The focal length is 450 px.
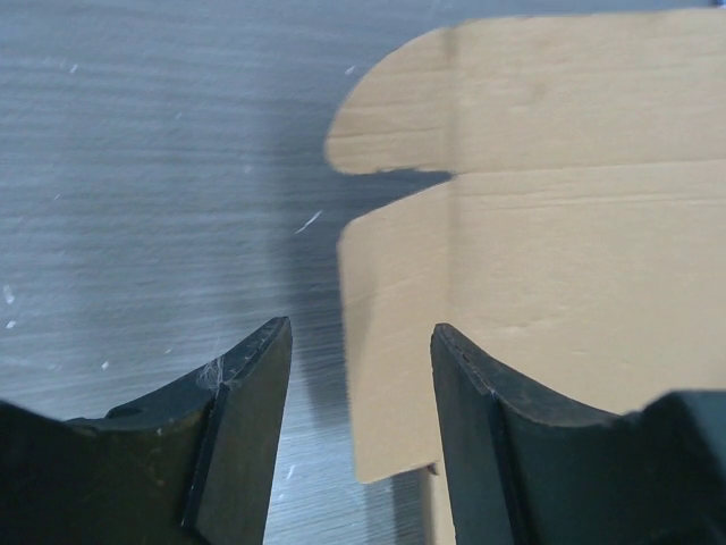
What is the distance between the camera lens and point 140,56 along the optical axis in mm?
290

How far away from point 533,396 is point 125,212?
27.6 centimetres

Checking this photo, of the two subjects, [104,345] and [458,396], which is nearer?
[458,396]

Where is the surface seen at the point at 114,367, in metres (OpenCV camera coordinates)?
(-0.154, 0.057, 0.271)

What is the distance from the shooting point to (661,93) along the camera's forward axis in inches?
7.16

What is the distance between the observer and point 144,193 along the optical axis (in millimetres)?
284

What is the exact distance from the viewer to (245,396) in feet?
0.309

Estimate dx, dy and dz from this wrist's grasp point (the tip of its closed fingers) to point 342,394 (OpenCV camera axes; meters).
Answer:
(-0.013, 0.069, 0.168)

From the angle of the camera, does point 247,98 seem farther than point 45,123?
Yes

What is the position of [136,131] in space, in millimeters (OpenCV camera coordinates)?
(-147, -93, 286)

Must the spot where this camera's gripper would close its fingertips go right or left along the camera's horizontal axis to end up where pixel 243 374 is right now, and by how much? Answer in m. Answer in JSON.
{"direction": "left", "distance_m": 0.024}

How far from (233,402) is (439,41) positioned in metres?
0.147

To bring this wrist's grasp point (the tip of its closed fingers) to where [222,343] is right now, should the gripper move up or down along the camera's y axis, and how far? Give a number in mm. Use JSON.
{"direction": "down", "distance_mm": 29}

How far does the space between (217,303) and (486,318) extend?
17.3 centimetres

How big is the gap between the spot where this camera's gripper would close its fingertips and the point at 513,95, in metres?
0.111

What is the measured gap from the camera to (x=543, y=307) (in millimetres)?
229

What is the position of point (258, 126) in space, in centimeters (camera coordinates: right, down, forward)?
(-7.5, -10.4, 31.2)

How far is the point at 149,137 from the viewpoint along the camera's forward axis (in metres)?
0.288

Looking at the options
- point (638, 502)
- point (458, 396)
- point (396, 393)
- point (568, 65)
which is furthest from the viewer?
point (396, 393)

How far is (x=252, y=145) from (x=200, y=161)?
0.122 feet

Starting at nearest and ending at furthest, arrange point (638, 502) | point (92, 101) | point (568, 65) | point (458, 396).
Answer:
point (638, 502)
point (458, 396)
point (568, 65)
point (92, 101)

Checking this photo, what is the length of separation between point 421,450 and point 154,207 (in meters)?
0.221

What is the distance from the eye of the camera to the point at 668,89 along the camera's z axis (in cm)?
18.1

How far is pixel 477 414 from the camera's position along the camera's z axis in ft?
0.289

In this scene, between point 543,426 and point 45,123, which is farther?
point 45,123

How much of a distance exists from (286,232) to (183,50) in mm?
141

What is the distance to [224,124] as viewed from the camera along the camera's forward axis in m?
0.304
